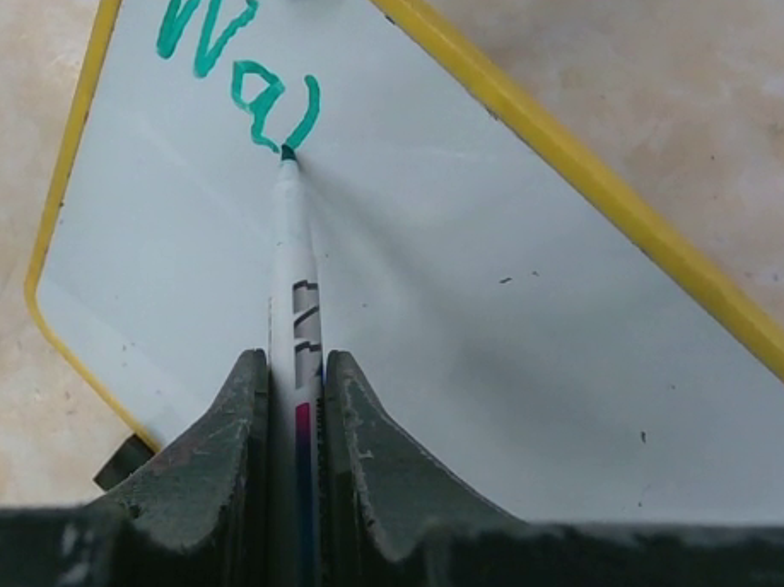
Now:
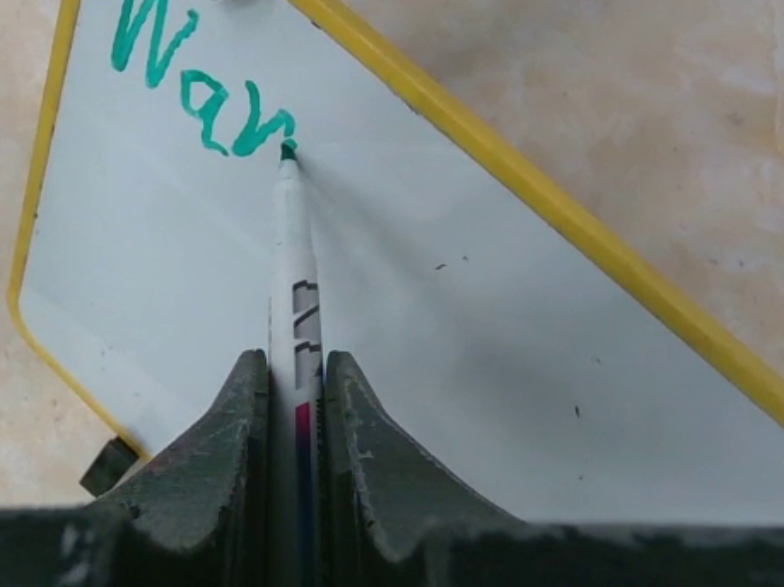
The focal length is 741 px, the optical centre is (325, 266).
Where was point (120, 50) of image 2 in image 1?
[167, 36]
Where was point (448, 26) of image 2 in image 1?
[485, 22]
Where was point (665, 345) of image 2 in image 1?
[749, 374]
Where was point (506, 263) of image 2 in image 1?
[580, 280]
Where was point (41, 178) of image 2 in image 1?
[70, 166]
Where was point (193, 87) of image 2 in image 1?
[246, 79]
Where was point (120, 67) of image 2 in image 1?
[166, 54]
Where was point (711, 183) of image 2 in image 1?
[748, 194]
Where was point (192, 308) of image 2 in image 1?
[225, 307]
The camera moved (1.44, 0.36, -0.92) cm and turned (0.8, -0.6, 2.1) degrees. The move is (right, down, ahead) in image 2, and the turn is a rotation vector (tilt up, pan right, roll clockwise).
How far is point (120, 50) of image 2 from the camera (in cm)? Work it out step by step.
In image 1: (167, 36)
Lens distortion: small
With the camera's turn undone = (167, 36) rotated by (-0.8, 0.6, -2.1) degrees = (168, 54)
Disparity in x = 168 − 120 = 48 px
Pixels from centre = 168 − 325 = -157 px
Depth = (focal length × move right − pixels from centre × move ahead) / disparity = (741 × 1.44 − (-157) × (-0.92)) / 48 = (1067.04 − 144.44) / 48 = 922.6 / 48 = 19.2 cm
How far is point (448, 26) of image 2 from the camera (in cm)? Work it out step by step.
In image 1: (485, 22)
Lens distortion: small
With the camera's turn undone = (485, 22) rotated by (-0.8, 0.6, -2.1) degrees = (484, 27)
Disparity in x = 484 − 448 = 36 px
Pixels from centre = 484 − 325 = 159 px
Depth = (focal length × move right − pixels from centre × move ahead) / disparity = (741 × 1.44 − 159 × (-0.92)) / 36 = (1067.04 − (-146.28)) / 36 = 1213.32 / 36 = 33.7 cm
